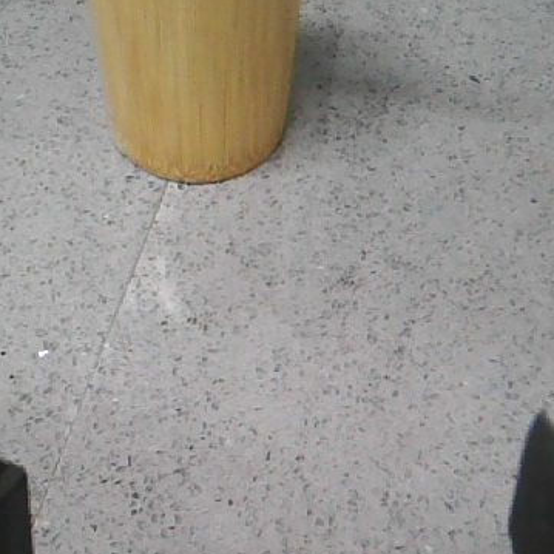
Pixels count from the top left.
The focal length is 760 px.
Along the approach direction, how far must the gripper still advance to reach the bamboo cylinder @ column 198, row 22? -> It's 17.5 cm.
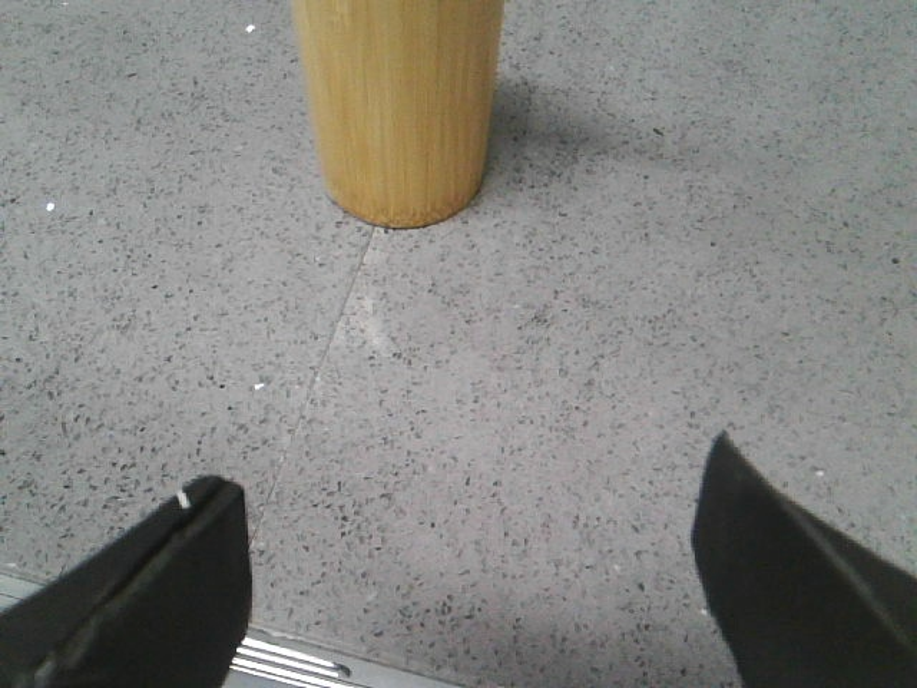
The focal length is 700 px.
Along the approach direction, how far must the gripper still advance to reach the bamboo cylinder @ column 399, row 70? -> It's 17.3 cm.
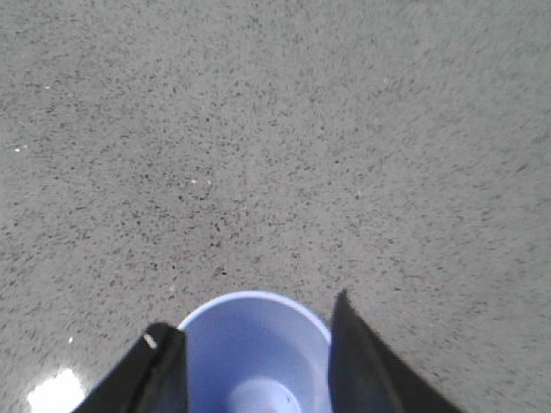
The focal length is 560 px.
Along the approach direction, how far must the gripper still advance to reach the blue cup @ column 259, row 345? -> It's 15.3 cm.
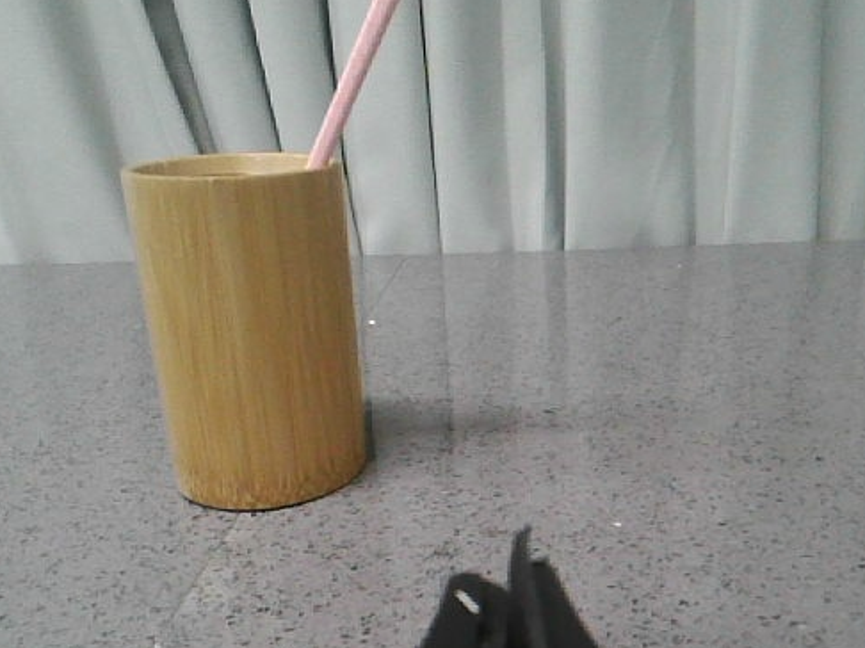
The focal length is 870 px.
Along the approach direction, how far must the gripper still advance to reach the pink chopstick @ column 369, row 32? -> It's 23.7 cm.
